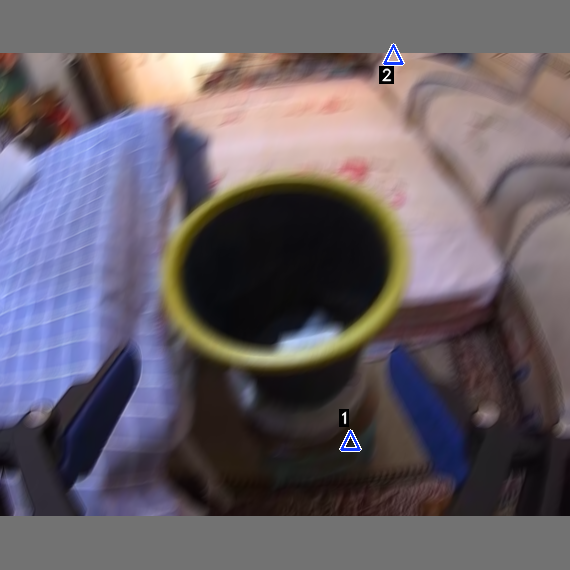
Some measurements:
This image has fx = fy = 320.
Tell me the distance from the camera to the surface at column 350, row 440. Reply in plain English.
The surface at column 350, row 440 lies at roughly 49.1cm from the camera.

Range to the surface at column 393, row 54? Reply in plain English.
The camera sees the surface at column 393, row 54 at a depth of 137.9cm.

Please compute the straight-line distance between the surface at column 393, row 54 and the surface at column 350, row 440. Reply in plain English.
The actual distance between the surface at column 393, row 54 and the surface at column 350, row 440 is close to 183.5cm.

